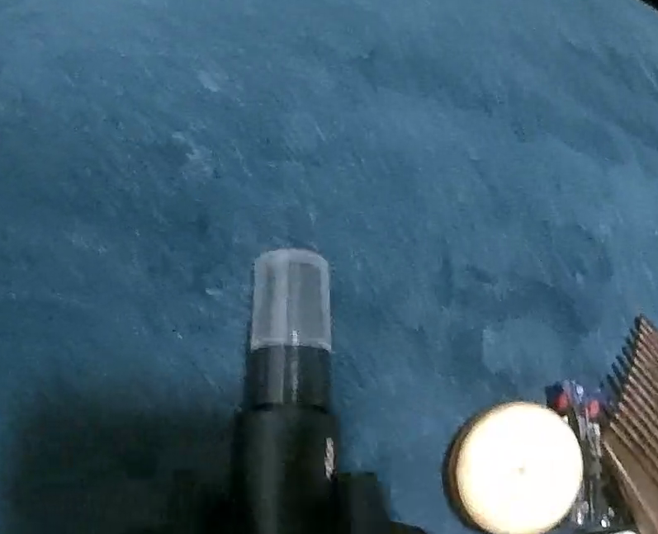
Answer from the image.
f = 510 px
**Question:** How far from the camera would you say the spot at pixel (563,318) is?
[A] 4.1 cm [B] 8.3 cm [C] 16.9 cm
**Answer:** C

**Question:** distance from camera to the dark spray bottle at (285,468)?
[A] 5.6 cm [B] 10.2 cm
**Answer:** B

**Question:** I want to know how far the spot at pixel (196,246) is from the camera.
[A] 14.7 cm [B] 7.0 cm
**Answer:** A

**Question:** Need the closer of the spot at pixel (512,295) and the spot at pixel (215,443) to the camera.
[A] the spot at pixel (215,443) [B] the spot at pixel (512,295)
**Answer:** A

**Question:** Please give distance of the spot at pixel (196,246) from the dark spray bottle at (285,468).
[A] 1.7 cm [B] 3.5 cm [C] 7.3 cm
**Answer:** C

**Question:** Is distance camera to the spot at pixel (387,265) smaller than 8 cm?
[A] No [B] Yes
**Answer:** A

